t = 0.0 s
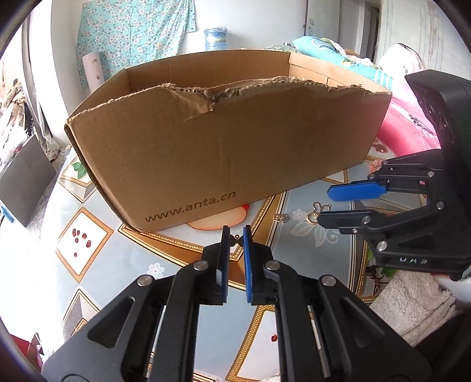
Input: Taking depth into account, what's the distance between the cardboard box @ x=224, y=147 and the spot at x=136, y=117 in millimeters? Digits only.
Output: 54
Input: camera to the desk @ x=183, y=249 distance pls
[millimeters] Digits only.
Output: 134
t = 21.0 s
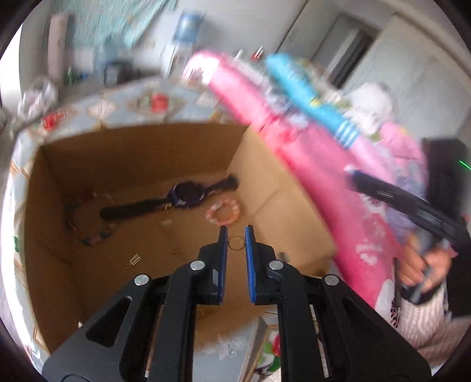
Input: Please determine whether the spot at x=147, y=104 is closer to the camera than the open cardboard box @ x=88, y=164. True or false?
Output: false
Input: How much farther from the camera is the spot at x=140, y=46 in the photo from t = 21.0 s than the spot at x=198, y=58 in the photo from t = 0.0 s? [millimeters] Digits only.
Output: 992
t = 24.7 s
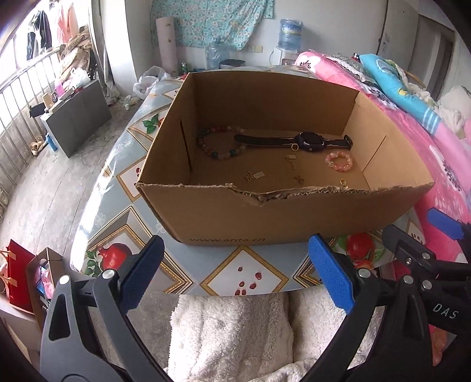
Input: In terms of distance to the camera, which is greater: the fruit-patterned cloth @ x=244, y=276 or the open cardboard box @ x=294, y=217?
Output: fruit-patterned cloth
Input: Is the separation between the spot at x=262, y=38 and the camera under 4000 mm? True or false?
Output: true
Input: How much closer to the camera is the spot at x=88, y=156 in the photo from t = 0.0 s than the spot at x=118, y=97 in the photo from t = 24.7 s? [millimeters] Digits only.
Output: 1357
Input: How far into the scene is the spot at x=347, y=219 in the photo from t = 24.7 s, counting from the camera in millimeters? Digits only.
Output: 149
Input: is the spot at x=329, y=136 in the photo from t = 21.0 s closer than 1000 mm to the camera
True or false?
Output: true
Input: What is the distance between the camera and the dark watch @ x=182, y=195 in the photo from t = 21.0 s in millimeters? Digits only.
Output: 256
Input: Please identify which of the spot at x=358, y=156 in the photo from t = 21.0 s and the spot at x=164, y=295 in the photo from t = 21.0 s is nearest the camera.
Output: spot at x=164, y=295 in the photo from t = 21.0 s
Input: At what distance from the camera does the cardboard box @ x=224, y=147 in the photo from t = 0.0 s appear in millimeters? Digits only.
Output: 107
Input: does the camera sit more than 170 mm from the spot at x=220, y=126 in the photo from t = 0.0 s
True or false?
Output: false
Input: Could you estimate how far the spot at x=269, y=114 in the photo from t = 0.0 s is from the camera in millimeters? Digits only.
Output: 101
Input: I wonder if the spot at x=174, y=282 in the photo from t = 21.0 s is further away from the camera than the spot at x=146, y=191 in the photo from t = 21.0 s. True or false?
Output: false
